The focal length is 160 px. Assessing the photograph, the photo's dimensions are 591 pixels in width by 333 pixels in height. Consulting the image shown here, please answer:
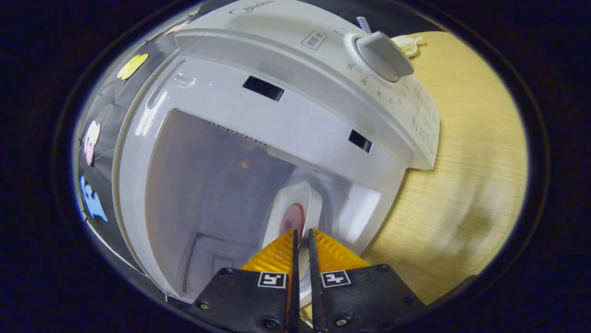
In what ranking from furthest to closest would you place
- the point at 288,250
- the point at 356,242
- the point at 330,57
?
the point at 356,242 > the point at 288,250 > the point at 330,57

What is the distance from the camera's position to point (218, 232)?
0.360 meters

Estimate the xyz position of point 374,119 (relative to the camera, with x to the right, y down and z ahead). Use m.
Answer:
(0.047, -0.032, 0.079)

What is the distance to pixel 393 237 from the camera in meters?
0.124

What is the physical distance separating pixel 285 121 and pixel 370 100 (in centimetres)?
4.9

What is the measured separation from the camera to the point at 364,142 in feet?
0.347

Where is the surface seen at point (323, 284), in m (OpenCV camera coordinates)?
(0.014, 0.065, 0.052)

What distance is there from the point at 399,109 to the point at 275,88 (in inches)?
2.92

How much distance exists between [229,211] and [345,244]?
1.103 feet

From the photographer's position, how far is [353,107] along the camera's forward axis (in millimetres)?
77

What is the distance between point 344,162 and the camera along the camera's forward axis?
0.336 ft

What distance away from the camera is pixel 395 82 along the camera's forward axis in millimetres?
62

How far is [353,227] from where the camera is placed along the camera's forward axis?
13.4 cm

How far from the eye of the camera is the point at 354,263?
74 mm

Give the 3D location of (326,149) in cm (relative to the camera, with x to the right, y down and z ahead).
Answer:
(2.0, -1.3, 9.6)

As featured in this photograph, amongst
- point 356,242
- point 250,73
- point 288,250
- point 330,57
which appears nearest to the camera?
point 330,57

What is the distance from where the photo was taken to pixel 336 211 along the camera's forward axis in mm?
158

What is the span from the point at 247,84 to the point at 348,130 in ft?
0.240

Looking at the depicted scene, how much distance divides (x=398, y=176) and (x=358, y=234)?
0.250ft

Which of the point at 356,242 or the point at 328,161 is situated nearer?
the point at 328,161

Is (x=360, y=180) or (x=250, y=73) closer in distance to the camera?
(x=250, y=73)

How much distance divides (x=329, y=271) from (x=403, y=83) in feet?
0.463
